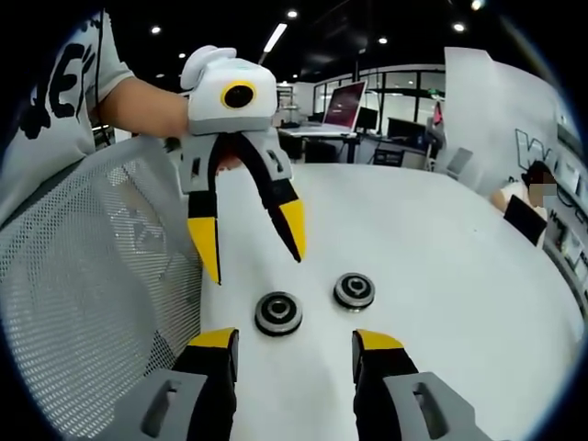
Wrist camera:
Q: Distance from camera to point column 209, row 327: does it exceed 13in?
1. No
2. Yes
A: 1
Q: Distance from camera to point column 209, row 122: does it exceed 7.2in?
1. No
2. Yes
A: 1
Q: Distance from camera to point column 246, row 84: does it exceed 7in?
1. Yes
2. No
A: 2
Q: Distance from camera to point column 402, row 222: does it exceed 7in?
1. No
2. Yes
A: 2
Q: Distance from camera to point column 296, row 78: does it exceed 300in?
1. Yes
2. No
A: 2
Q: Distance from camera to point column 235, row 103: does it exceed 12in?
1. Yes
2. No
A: 2
